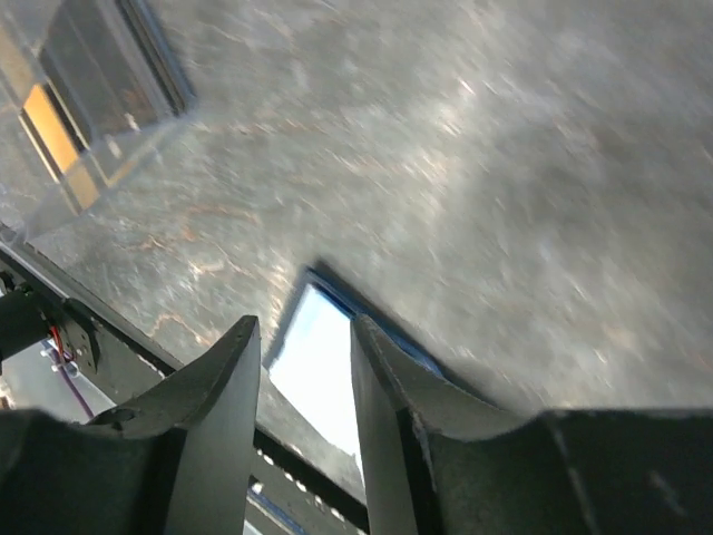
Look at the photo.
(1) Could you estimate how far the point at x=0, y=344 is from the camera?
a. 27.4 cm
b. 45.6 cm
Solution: b
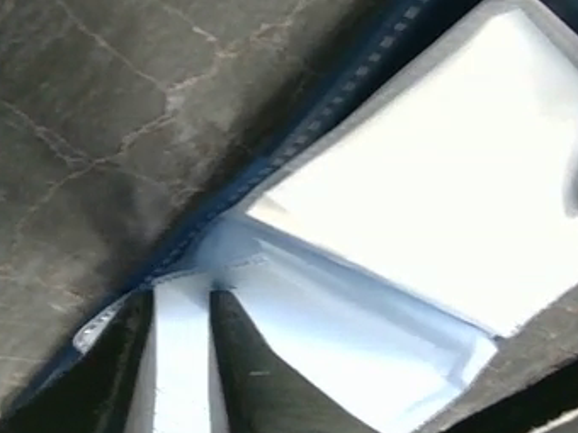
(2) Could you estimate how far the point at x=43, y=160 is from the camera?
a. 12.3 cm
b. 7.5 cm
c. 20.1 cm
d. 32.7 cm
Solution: a
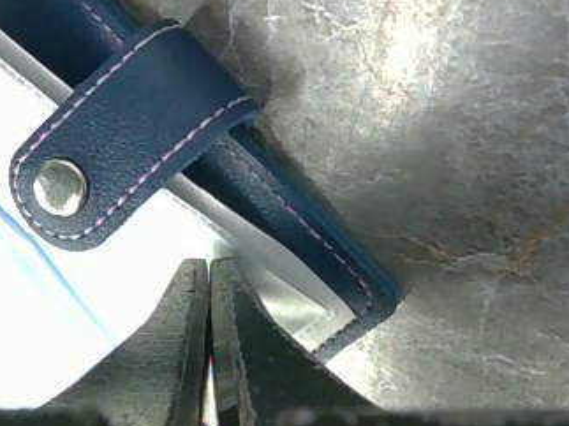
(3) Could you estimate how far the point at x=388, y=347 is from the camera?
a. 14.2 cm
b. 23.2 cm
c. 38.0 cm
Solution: a
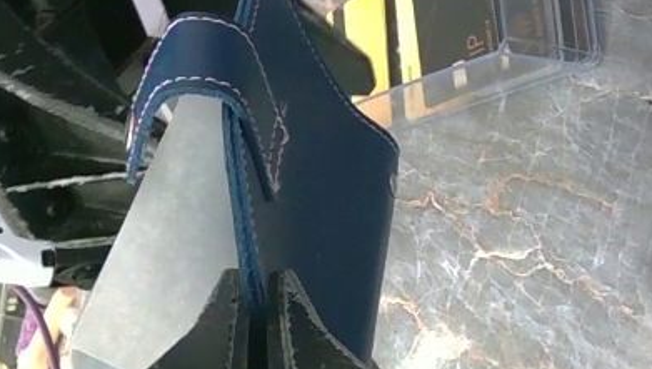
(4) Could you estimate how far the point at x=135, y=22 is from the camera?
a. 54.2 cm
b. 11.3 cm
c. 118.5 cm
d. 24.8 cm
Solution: d
